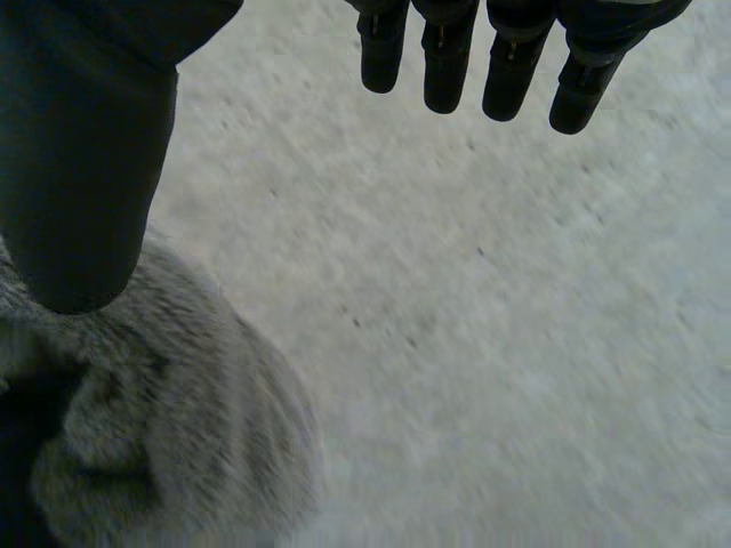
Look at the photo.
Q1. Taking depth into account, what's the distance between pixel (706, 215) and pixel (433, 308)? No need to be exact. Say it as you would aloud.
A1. thirty-seven centimetres

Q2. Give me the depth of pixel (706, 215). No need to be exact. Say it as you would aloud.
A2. fifty-eight centimetres

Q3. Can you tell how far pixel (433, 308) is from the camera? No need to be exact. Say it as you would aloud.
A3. fifty-seven centimetres

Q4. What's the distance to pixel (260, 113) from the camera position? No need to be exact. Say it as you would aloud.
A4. fifty-four centimetres

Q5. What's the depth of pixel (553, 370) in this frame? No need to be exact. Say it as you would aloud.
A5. fifty-eight centimetres

